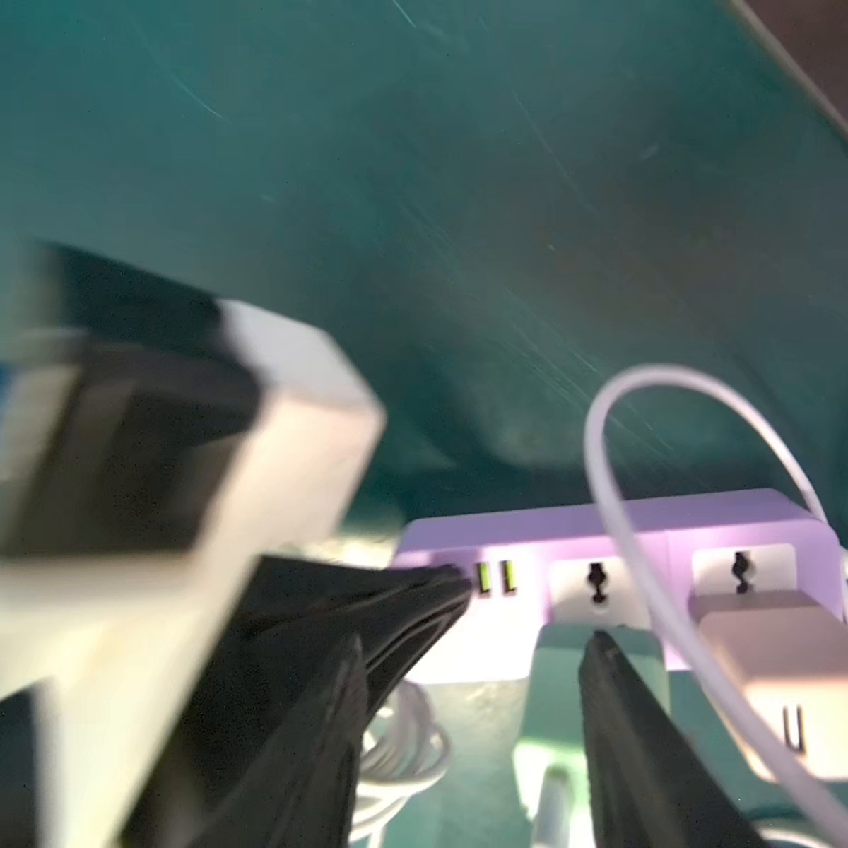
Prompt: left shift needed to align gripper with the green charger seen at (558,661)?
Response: No

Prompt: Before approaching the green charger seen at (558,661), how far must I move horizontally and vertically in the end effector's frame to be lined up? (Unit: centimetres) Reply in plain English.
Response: Aligning the claw with the green charger seen at (558,661) in the gripper frame takes 2.3 centimetres to the right and 4.1 centimetres down.

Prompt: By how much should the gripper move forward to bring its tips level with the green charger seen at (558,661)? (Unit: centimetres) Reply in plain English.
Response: The fingertips would draw level with the green charger seen at (558,661) after a forward move of 3.3 centimetres.

